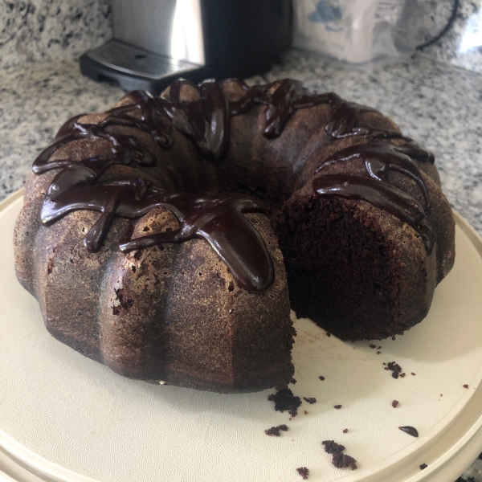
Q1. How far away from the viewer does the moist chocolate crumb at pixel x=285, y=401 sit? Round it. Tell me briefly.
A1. The camera is 42 cm from the moist chocolate crumb at pixel x=285, y=401.

